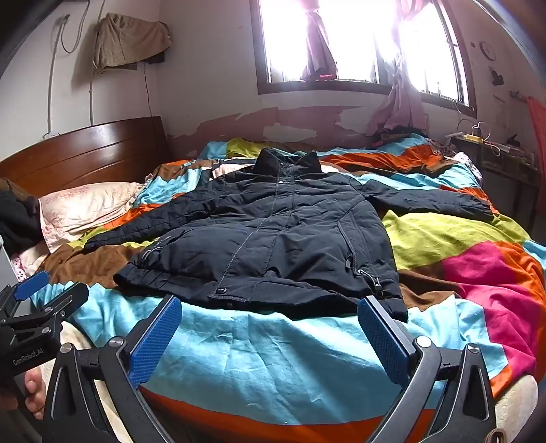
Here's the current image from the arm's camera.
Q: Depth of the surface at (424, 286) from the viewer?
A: 281 mm.
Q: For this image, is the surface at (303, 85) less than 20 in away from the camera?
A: No.
